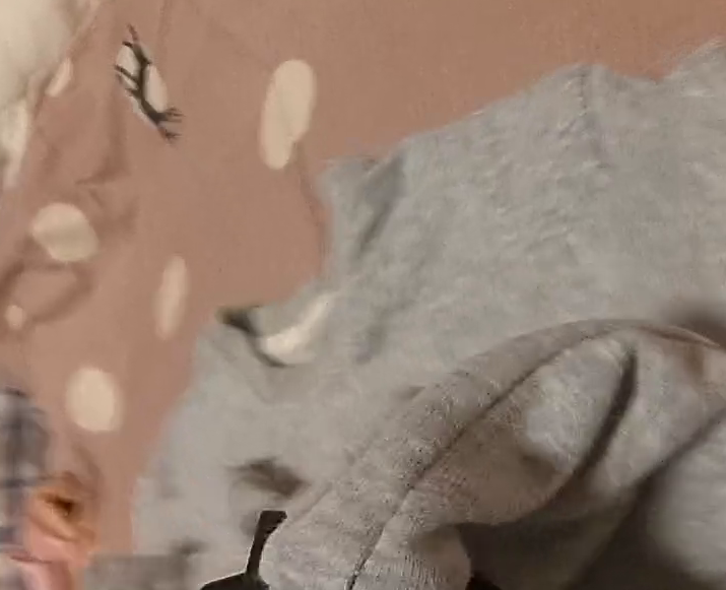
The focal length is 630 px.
**The surface at (659, 422) — depth?**
9.7 centimeters

**I'm trying to figure out how much farther back the surface at (127, 509) is than the surface at (609, 344). Any idea?**
40.0 centimeters

**Find the distance between the surface at (562, 253) and the camera.**
15.8 centimeters

**Say whether the surface at (313, 516) sits closer to the lens than the surface at (551, 113) does.**
Yes

